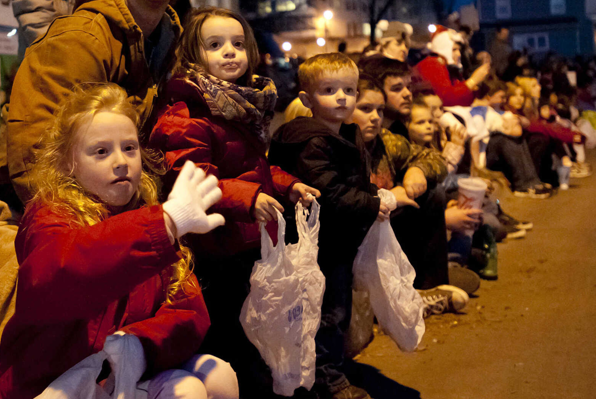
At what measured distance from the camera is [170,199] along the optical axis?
1558 mm

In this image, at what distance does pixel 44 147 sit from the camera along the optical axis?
1866 millimetres

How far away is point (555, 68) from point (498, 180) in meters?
5.48

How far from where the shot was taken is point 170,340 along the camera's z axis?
68.7 inches

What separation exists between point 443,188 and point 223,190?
195 cm

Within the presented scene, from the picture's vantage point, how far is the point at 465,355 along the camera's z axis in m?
3.06

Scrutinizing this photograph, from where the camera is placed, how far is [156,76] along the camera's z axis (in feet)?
8.43

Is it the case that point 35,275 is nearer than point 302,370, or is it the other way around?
point 35,275

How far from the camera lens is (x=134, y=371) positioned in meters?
1.62

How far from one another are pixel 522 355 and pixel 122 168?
7.53ft

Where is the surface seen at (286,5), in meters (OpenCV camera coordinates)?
(-0.29, -5.00, 15.10)

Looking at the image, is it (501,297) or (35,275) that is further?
(501,297)

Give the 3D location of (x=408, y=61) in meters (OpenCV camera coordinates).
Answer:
(1.01, -1.26, 5.38)

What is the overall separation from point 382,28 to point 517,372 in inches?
152

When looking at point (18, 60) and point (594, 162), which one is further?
point (594, 162)

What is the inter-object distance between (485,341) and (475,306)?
20.7 inches

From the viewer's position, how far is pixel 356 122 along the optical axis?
3017mm

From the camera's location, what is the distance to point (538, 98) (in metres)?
7.48

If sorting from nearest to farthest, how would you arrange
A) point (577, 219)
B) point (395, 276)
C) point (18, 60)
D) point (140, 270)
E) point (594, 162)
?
point (140, 270)
point (395, 276)
point (18, 60)
point (577, 219)
point (594, 162)

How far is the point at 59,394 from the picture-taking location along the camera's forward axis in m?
1.51

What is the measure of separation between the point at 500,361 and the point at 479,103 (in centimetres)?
359

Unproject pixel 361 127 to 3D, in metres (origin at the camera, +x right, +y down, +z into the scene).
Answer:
(0.32, -0.37, 3.01)

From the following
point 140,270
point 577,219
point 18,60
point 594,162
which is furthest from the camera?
point 594,162
